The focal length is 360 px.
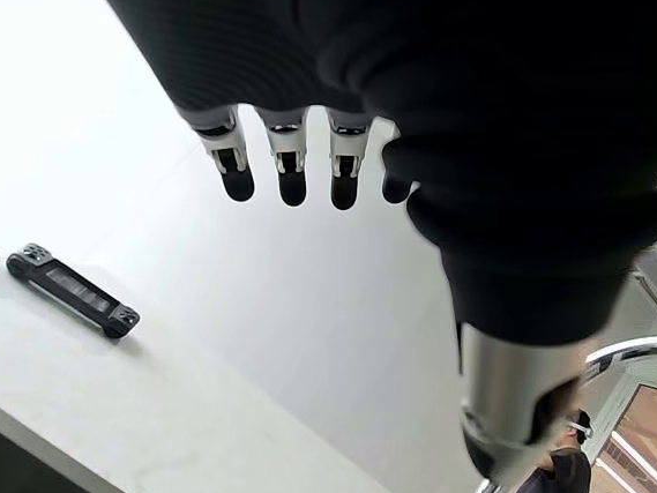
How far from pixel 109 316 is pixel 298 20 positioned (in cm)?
62.2

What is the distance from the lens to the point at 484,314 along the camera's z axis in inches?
2.92

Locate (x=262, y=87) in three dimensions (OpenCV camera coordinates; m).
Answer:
(-0.016, -0.040, 0.095)

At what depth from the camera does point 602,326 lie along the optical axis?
72mm

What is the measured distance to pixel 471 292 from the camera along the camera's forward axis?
0.072 metres

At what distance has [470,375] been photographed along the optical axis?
8.9cm

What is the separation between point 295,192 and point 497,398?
0.491ft

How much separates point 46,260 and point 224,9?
2.108ft

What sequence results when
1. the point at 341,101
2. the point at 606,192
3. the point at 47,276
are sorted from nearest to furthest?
the point at 606,192, the point at 341,101, the point at 47,276

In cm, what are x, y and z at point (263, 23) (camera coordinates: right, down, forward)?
(-1.2, -4.2, 7.2)

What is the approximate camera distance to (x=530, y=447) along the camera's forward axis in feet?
0.295

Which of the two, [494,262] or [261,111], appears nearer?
[494,262]

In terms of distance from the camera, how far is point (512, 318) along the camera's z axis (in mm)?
71

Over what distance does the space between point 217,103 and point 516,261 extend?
0.086 metres

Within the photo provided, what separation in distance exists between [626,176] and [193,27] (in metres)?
0.080

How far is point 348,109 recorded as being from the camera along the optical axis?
0.361 feet

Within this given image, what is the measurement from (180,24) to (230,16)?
0.011 m

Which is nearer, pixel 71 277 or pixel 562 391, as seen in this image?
pixel 562 391

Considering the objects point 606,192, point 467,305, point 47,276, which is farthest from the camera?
point 47,276

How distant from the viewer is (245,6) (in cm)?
6.8

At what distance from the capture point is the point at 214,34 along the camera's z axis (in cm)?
7.7

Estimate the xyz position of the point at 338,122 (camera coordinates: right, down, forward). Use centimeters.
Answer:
(0.4, -4.6, 13.9)

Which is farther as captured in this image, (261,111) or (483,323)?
(261,111)
